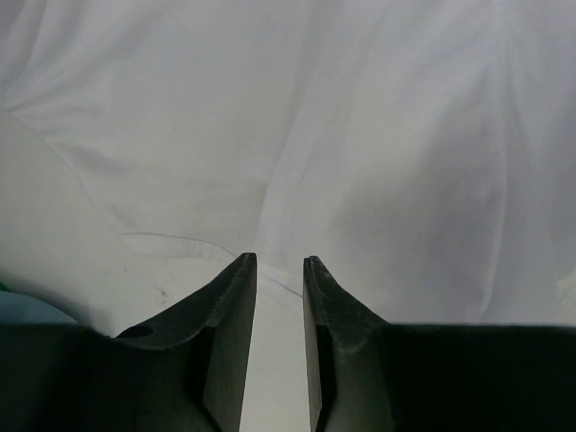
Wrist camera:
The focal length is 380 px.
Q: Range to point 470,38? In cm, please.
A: 16.1 centimeters
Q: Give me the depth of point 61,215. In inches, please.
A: 11.2 inches
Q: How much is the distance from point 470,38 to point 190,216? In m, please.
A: 0.179 meters
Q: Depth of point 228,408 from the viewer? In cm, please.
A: 9.5 centimeters
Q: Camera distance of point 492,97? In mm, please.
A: 164 millimeters
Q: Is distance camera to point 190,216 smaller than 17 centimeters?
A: No
